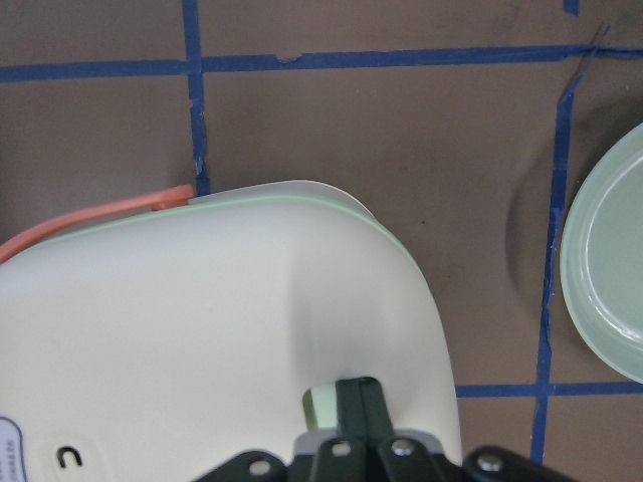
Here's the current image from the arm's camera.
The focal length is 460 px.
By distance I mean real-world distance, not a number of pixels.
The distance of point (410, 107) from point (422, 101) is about 9 millimeters.
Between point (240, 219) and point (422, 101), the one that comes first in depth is point (240, 219).
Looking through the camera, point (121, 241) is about 161 millimeters away.
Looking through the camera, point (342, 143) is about 317 millimeters away.
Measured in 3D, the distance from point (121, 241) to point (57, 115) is 207 millimeters.
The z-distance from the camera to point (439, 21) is 300 millimeters.
